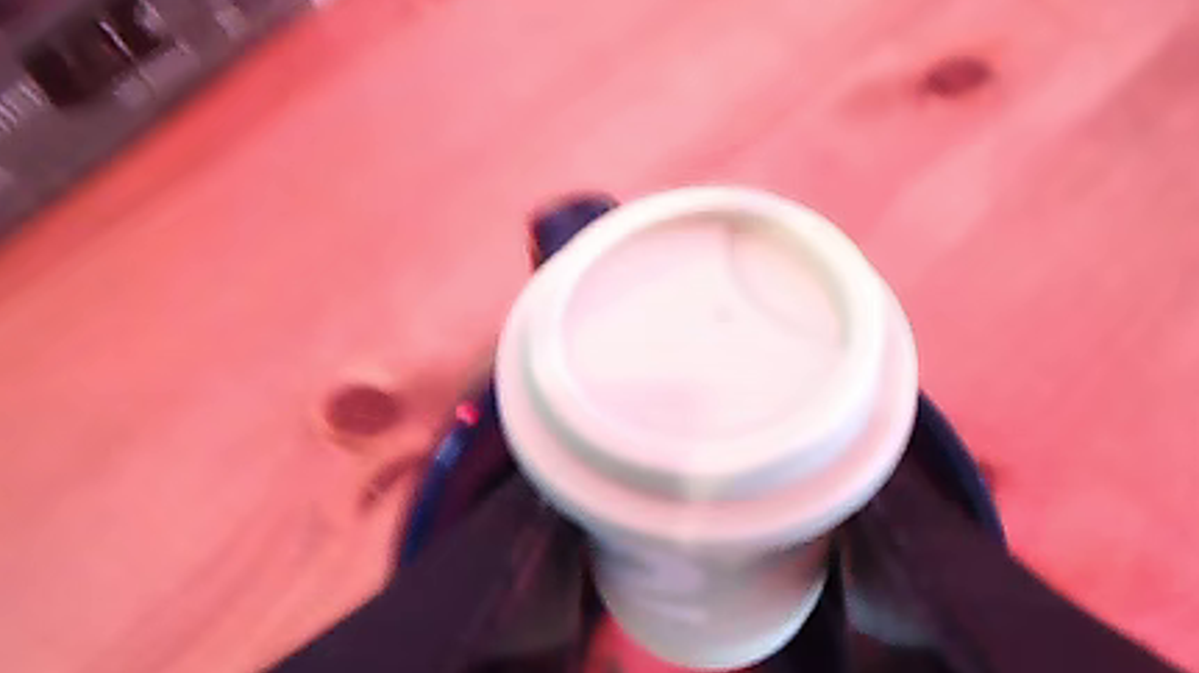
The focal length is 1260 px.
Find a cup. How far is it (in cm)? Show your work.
Pixel: (710, 357)
Edges: (564, 513), (897, 304)
Size in the image = sqrt((897 - 564)^2 + (513 - 304)^2) = 393 px
Real size: about 3.3 cm
Distance from the camera = focal length * real size / size in the image = 1260 * 3.3 / 393 = 10.6 cm
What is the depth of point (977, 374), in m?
0.281
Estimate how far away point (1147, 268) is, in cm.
29.5
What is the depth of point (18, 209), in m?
0.288
